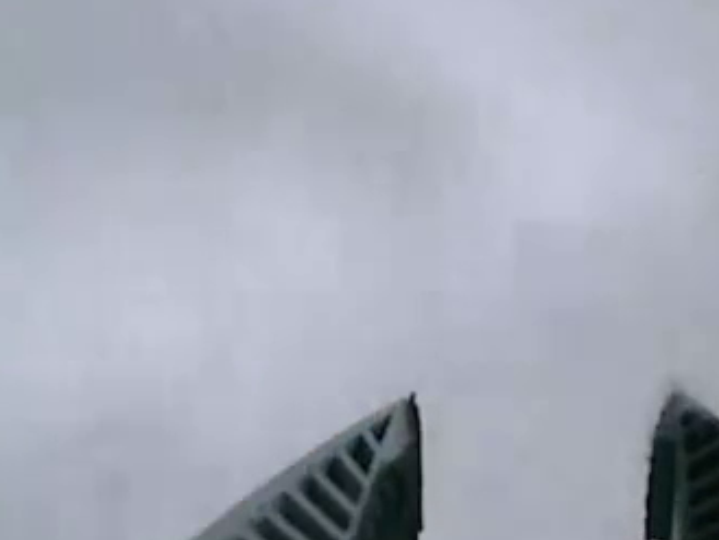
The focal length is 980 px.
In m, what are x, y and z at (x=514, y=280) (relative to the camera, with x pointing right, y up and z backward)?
(0.029, -0.002, -0.184)

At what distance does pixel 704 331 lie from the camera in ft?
0.593

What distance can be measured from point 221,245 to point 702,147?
0.092 m

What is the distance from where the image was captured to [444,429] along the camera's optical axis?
7.40 inches

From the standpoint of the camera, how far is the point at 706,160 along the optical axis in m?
0.178

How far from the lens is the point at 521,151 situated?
0.594 feet

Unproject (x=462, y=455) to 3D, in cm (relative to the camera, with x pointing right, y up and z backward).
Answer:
(2.0, -3.6, -18.8)

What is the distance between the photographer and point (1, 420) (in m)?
0.196

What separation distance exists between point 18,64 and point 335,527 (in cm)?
12.1

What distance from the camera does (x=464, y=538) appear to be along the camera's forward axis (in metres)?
0.190

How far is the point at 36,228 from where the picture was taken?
192 mm

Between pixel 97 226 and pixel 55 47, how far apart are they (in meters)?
0.033

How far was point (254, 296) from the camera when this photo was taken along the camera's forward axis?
18.9 centimetres

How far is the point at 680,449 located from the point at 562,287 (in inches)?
2.83

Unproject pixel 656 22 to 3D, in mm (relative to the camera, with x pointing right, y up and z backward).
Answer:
(54, 45, -176)

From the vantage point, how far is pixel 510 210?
18.3cm

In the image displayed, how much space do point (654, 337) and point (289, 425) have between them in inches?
2.81

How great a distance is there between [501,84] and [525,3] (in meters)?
0.015
